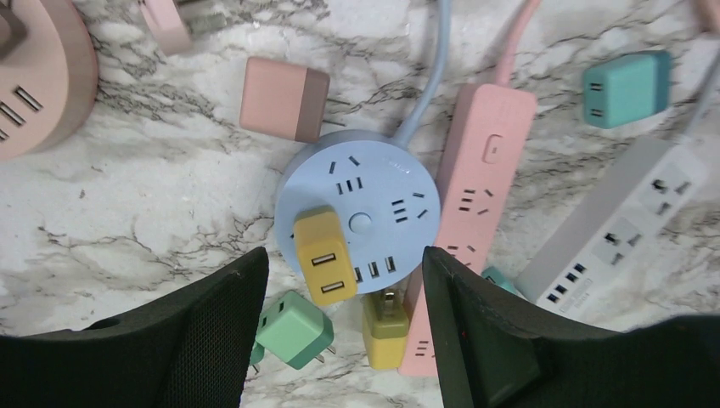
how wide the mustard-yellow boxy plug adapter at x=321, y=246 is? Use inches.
1.0 in

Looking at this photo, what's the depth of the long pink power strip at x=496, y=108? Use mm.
226 mm

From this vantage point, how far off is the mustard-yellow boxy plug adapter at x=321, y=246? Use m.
0.188 m

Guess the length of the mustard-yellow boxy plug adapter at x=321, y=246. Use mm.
54 mm

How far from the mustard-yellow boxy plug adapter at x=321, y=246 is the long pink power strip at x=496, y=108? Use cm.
13.6 cm

